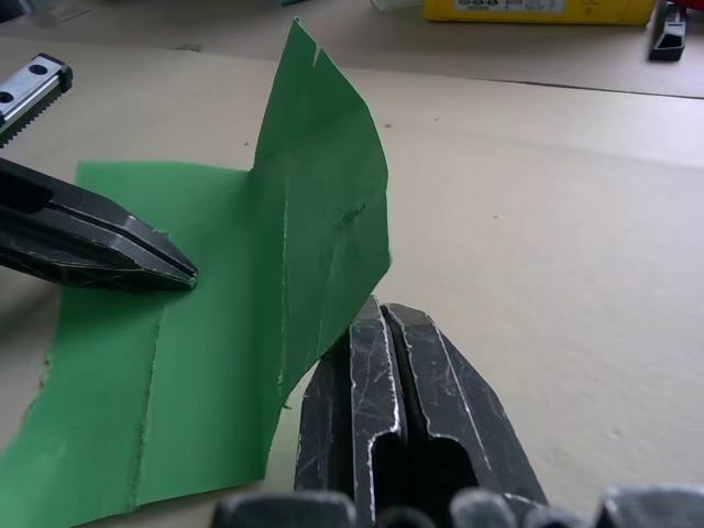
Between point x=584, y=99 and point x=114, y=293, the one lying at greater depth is point x=584, y=99.
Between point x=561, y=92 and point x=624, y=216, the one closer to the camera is point x=624, y=216.
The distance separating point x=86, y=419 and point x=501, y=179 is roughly 6.8 inches.
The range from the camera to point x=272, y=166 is 6.6 inches.
